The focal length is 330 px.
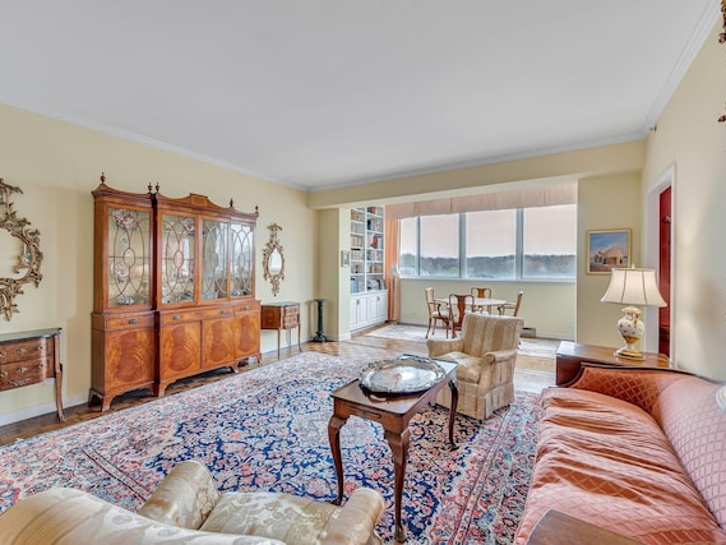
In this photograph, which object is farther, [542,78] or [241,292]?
[241,292]

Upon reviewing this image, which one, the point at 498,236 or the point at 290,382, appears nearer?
the point at 290,382

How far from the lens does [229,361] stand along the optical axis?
417 centimetres

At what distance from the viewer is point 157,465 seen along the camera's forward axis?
7.29 ft

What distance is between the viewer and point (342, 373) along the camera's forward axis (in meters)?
4.18

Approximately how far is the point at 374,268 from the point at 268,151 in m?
4.46

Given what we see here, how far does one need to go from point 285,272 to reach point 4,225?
3326mm

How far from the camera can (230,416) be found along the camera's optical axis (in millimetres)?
2958

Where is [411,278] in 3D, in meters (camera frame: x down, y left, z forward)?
(0.15, -1.15, 8.08)

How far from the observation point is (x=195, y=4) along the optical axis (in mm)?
1795

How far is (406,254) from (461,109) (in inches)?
212

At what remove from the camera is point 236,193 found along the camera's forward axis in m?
4.74

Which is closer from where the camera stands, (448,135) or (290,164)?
(448,135)

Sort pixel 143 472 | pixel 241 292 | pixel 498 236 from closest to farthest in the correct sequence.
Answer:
pixel 143 472 → pixel 241 292 → pixel 498 236

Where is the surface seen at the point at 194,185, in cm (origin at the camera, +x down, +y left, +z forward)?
(-111, 216, 422)

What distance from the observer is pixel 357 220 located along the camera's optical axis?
7288 millimetres

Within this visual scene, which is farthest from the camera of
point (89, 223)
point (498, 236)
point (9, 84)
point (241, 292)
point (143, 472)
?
point (498, 236)

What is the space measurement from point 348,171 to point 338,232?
1.36 metres

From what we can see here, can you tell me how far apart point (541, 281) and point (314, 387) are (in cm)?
517

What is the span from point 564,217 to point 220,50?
6.62 meters

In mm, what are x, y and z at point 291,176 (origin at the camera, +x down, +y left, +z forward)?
(-1496, 1124, 5194)

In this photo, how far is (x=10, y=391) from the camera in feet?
9.26

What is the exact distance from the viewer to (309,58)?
2.27 metres
